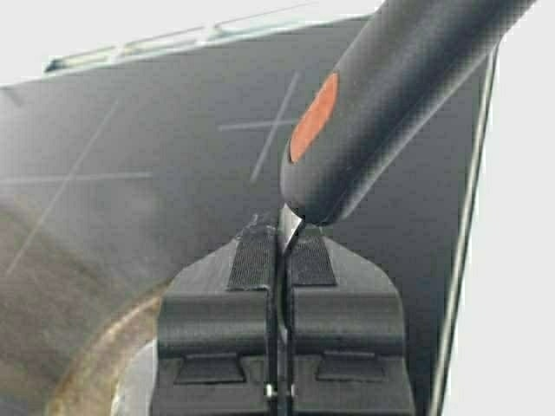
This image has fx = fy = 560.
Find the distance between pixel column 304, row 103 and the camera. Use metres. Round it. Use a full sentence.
The camera is separated from pixel column 304, row 103 by 0.53 metres.
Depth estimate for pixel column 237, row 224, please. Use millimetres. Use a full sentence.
The estimated depth of pixel column 237, row 224 from the camera is 463 millimetres.
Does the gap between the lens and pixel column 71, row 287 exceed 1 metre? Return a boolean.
False
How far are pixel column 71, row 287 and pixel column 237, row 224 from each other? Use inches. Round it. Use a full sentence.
Measured in 3D, the distance from pixel column 71, row 287 to pixel column 237, row 224 is 7 inches.
